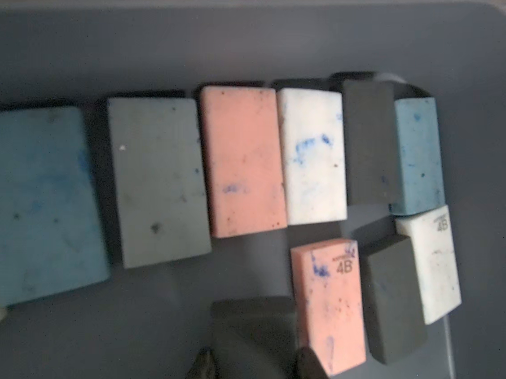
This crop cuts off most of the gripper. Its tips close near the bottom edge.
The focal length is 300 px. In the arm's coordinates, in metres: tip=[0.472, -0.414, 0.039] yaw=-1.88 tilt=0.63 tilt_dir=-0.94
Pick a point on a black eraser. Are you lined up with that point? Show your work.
Black eraser: pixel (252, 334)
Spot straight below the gripper: (250, 367)
Gap right in the picture ≈ -0.005 m
Gap up in the picture ≈ 0.015 m
Picture right, in the arm's axes = (cos(yaw), sin(yaw)) = (cos(-1.88), sin(-1.88)) = (-0.304, -0.953)
Picture up, in the arm's axes = (-sin(yaw), cos(yaw)) = (0.953, -0.304)
Move = gap right × picture right + gap up × picture up = -0.005 × (-0.304, -0.953) + 0.015 × (0.953, -0.304) = (0.016, 0.000) m
Target = tip + move = (0.472, -0.414) + (0.016, 0.000) = (0.488, -0.414) m
Distance to move = √(0.016² + 0.000²) = 0.016 m
Lined up (within 0.02 m)? 0.016 < 0.02, so yes
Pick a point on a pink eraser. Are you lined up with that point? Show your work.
Pink eraser: pixel (327, 306)
Spot straight below the gripper: (250, 367)
Gap right in the picture ≈ 0.030 m
Gap up in the picture ≈ 0.014 m
Picture right, in the arm's axes = (cos(yaw), sin(yaw)) = (cos(-1.88), sin(-1.88)) = (-0.304, -0.953)
Picture up, in the arm's axes = (-sin(yaw), cos(yaw)) = (0.953, -0.304)
Move = gap right × picture right + gap up × picture up = 0.030 × (-0.304, -0.953) + 0.014 × (0.953, -0.304) = (0.004, -0.033) m
Target = tip + move = (0.472, -0.414) + (0.004, -0.033) = (0.476, -0.447) m
Distance to move = √(0.004² + (-0.033)²) = 0.033 m
Lined up (within 0.02 m)? 0.033 ≥ 0.02, so no
